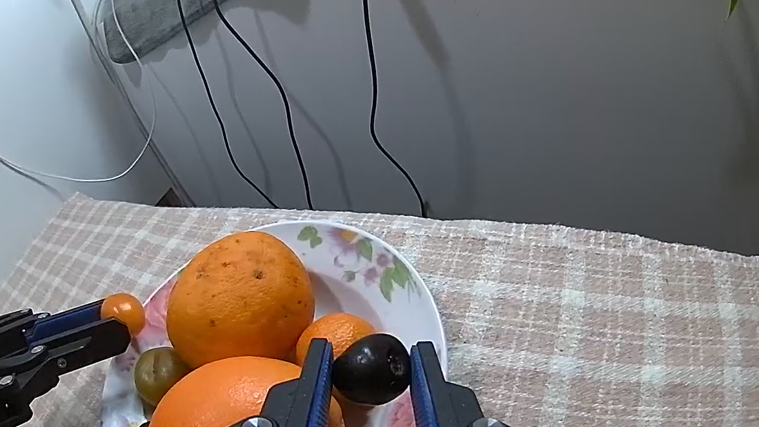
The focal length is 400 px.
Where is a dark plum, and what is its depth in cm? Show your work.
Position in the image: (370, 369)
Opposite edges: (339, 393), (406, 349)
Apparent span = √((406 - 339)² + (393 - 349)²) = 80 px
Actual span ≈ 2.4 cm
Distance from the camera = focal length · actual span / apparent span = 400 · 2.4 / 80 = 12.0 cm
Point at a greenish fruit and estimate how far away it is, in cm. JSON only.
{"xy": [157, 373], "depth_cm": 16.5}
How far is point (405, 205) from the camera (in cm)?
49.2
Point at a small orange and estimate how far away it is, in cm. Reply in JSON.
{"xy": [337, 329], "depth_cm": 15.7}
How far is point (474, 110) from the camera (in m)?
0.360
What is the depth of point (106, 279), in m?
0.293
